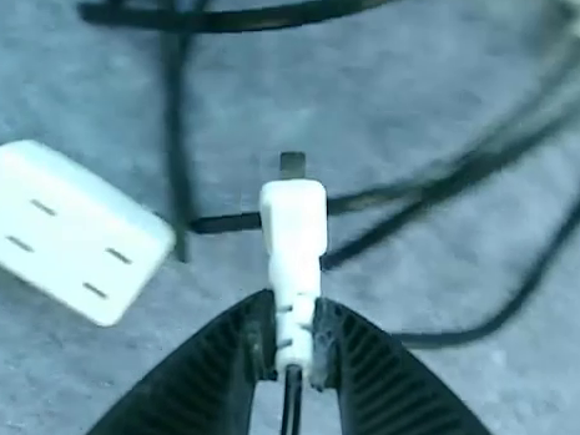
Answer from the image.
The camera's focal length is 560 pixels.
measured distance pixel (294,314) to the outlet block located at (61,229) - 6.8 centimetres
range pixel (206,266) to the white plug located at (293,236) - 5.1 centimetres
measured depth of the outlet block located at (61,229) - 15.2 centimetres
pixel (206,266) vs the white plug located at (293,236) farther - pixel (206,266)
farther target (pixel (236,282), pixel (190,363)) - pixel (236,282)
